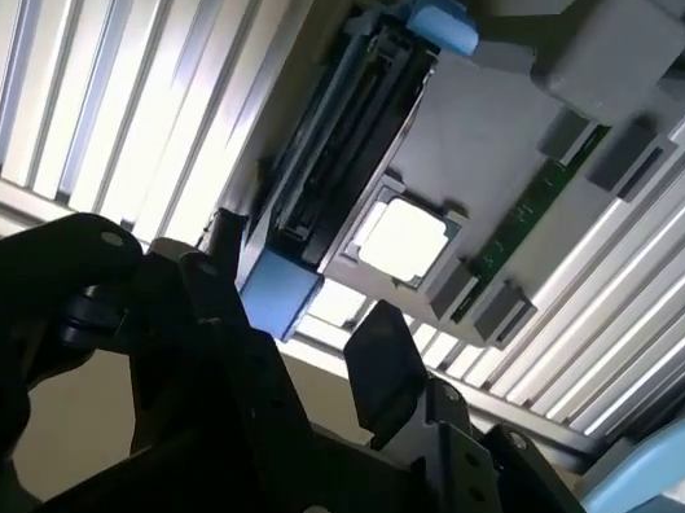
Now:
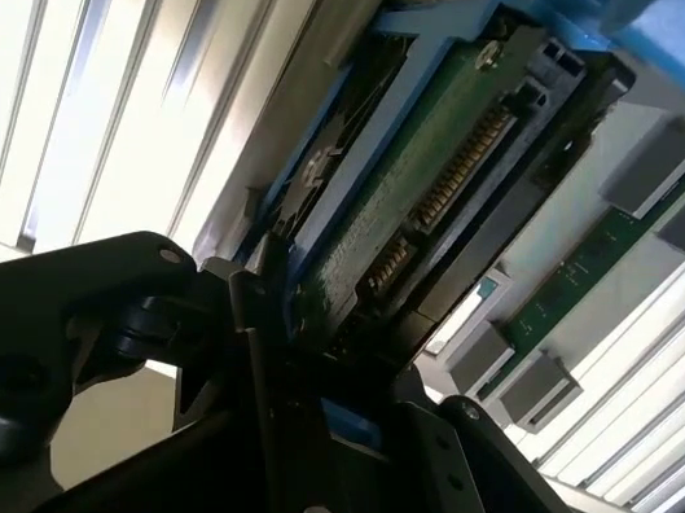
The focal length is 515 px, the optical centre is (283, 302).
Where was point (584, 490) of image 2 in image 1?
[529, 408]
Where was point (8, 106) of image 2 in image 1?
[53, 84]
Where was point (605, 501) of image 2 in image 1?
[547, 419]
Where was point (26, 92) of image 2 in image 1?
[67, 72]
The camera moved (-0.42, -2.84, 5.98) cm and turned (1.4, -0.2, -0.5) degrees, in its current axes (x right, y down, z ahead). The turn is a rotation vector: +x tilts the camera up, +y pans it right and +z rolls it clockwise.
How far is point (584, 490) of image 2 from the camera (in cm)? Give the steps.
In image 1: (529, 408)
Lens distortion: small
Corrected for the turn = (529, 408) rotated by (-1.4, 0.2, 0.5) degrees = (532, 424)
Parallax in y = 424 - 490 = -66 px
Pixels from centre = 424 - 302 = 122 px
Depth = (focal length * move down - pixels from centre * move ahead) / parallax = (515 * (-2.84) - 122 * 5.98) / (-66) = (-1462.6 - 729.56) / (-66) = -2192.16 / (-66) = 33.2 cm
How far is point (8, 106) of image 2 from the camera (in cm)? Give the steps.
In image 1: (53, 84)
Lens distortion: small
Corrected for the turn = (53, 84) rotated by (-1.4, 0.2, 0.5) degrees = (59, 97)
Parallax in x = 59 - 8 = 51 px
Pixels from centre = 59 - 283 = -224 px
Depth = (focal length * move right - pixels from centre * move ahead) / parallax = (515 * (-0.42) - (-224) * 5.98) / 51 = (-216.3 - (-1339.52)) / 51 = 1123.22 / 51 = 22.0 cm
